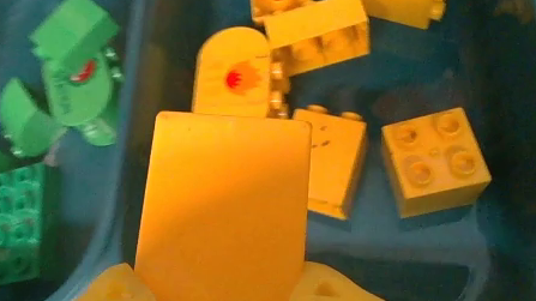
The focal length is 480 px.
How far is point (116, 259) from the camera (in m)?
0.18
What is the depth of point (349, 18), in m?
0.23
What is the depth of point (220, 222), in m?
0.09
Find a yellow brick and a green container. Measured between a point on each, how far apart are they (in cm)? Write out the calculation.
Yellow brick: at (432, 154), depth ≈ 18.4 cm
Green container: at (498, 270), depth ≈ 19.3 cm
Offset across the image ≈ 5.8 cm
Depth offset = 19.3 - 18.4 = 0.9 cm
Distance = sqrt(offset across the image^2 + depth offset^2) = sqrt(5.8^2 + 0.9^2) = 5.9 cm
